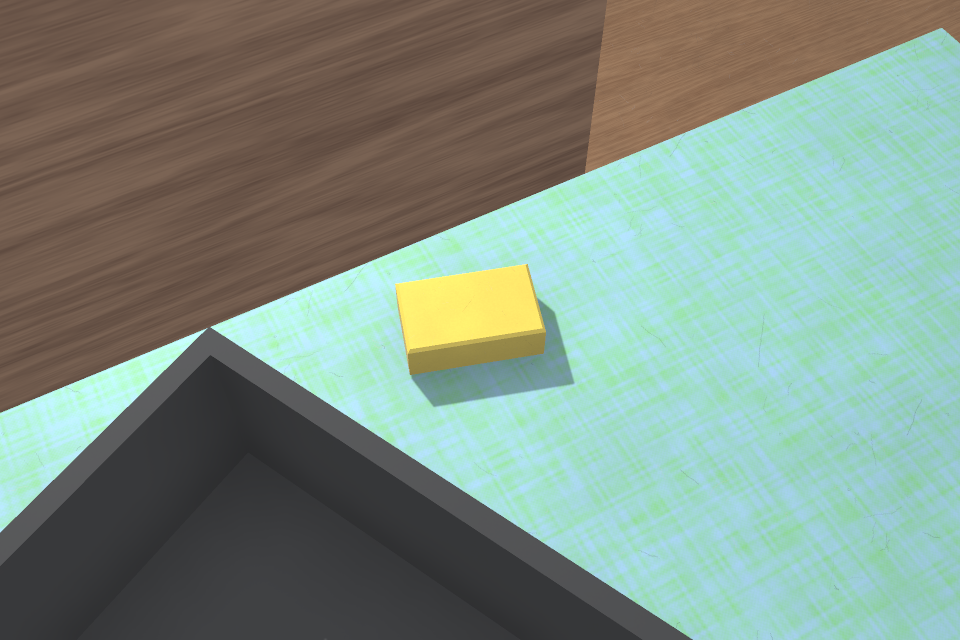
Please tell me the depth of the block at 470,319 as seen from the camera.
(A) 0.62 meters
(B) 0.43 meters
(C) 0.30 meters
B
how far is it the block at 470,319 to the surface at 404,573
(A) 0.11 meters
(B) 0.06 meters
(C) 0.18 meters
A
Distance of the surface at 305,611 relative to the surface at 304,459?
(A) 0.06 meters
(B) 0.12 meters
A
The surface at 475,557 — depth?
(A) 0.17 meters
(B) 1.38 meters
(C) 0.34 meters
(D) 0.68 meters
C
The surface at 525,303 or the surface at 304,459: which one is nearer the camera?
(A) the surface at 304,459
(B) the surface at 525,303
A
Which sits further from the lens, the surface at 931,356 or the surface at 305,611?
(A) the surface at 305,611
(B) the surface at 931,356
B
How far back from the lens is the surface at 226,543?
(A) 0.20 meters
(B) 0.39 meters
B
